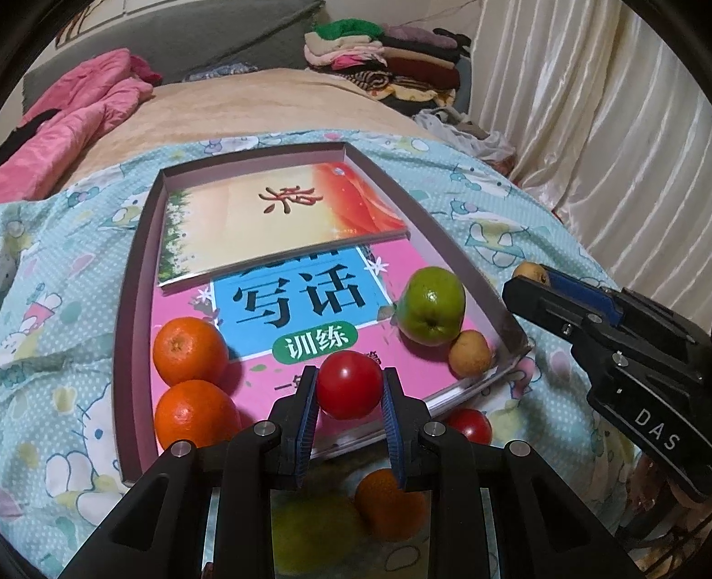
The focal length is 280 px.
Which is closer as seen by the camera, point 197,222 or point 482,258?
point 197,222

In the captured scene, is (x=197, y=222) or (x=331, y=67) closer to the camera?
(x=197, y=222)

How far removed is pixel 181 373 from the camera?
0.355ft

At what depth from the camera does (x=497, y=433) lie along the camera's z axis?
0.462 ft

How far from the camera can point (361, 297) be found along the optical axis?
0.189 m

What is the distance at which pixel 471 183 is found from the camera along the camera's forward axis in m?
0.364

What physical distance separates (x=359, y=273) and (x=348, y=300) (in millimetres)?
26

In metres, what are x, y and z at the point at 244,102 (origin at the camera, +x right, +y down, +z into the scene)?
(-0.284, -0.487, 0.567)

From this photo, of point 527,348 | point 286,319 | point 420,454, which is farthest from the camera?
point 286,319

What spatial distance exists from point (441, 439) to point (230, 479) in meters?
0.059

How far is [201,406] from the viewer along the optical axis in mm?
92

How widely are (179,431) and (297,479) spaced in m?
0.055

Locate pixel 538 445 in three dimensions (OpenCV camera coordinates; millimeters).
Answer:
(120, 100, 133)

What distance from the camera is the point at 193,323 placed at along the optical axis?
0.123 meters

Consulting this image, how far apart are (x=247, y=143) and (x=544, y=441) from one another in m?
0.462

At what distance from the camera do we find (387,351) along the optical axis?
16.4cm

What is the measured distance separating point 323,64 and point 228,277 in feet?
5.428

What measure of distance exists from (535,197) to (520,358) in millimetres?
1374

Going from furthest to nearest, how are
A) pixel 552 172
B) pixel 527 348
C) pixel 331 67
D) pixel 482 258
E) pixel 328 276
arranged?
pixel 331 67, pixel 552 172, pixel 482 258, pixel 328 276, pixel 527 348

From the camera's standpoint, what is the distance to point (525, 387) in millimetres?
154

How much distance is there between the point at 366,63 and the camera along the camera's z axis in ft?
3.745

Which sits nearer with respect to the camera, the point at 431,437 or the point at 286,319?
the point at 431,437

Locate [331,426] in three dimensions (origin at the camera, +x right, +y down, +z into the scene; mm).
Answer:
(-12, 69, 129)
